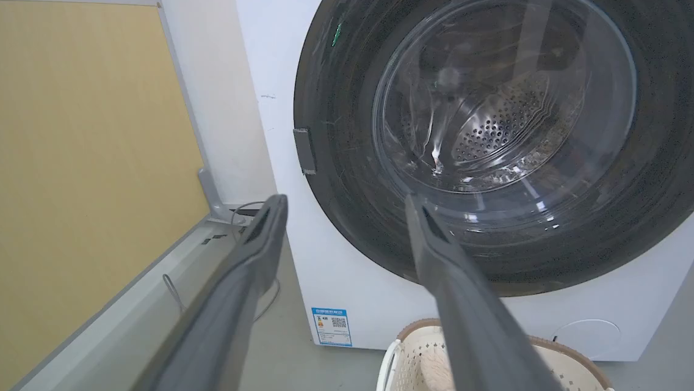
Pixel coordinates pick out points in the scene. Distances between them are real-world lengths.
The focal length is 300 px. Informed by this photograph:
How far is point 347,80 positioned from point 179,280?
0.87 metres

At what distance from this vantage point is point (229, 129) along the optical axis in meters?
1.02

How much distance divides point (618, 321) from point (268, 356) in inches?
26.06

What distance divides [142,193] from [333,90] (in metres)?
0.75

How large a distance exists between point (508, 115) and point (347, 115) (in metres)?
0.22

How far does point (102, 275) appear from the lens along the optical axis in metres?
0.74

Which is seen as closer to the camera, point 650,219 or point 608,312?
point 650,219

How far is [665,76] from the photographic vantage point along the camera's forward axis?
0.28 m

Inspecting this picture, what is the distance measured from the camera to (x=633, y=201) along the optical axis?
34.3 centimetres

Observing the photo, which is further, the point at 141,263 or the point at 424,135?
the point at 141,263

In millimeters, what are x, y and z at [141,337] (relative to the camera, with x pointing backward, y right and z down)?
(-752, -514, 356)

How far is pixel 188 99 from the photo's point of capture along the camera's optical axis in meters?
0.97

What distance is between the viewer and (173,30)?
879 millimetres

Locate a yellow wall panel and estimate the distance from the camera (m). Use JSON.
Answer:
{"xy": [56, 156], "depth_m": 0.617}

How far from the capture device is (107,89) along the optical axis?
27.91 inches

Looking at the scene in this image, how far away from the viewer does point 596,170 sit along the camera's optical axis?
0.37 meters

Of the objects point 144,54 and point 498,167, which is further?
point 144,54

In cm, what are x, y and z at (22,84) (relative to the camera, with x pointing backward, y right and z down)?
(-54.0, -62.3, -21.2)

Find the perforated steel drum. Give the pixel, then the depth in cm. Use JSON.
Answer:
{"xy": [495, 132], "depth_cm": 41.4}
